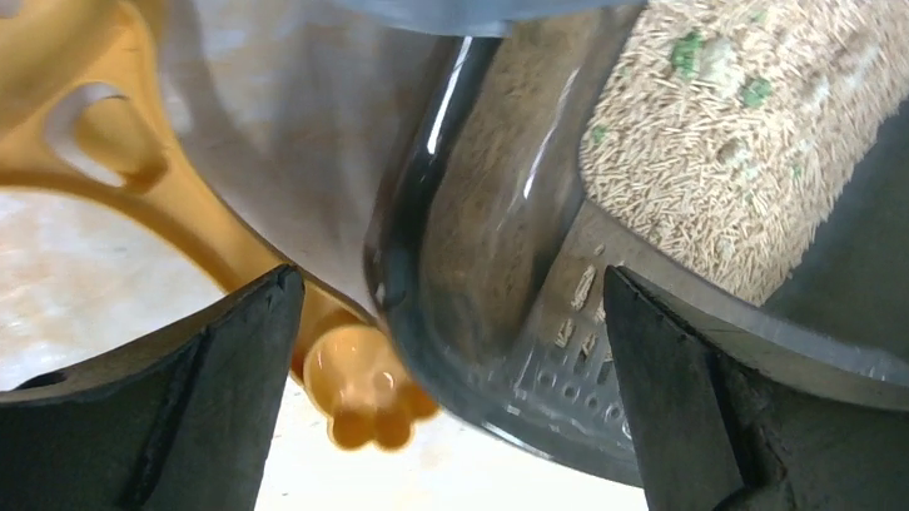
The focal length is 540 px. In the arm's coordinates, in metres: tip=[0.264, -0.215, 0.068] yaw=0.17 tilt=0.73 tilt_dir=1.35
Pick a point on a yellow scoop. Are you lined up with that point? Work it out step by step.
Yellow scoop: pixel (30, 73)
Spot straight below the gripper: (445, 275)
Gap right in the image ≈ -0.099 m
Gap up in the image ≈ 0.056 m
Image right, in the arm's axes = (cos(yaw), sin(yaw)) = (cos(0.17), sin(0.17)) = (0.986, 0.169)
Image up, in the arm's axes = (-sin(yaw), cos(yaw)) = (-0.169, 0.986)
Move = gap right × image right + gap up × image up = -0.099 × (0.986, 0.169) + 0.056 × (-0.169, 0.986) = (-0.107, 0.038) m
New position = tip + move = (0.264, -0.215) + (-0.107, 0.038) = (0.157, -0.177) m
Length of the move = √((-0.107)² + 0.038²) = 0.114 m
Lined up (within 0.02 m)? 0.114 ≥ 0.02, so no
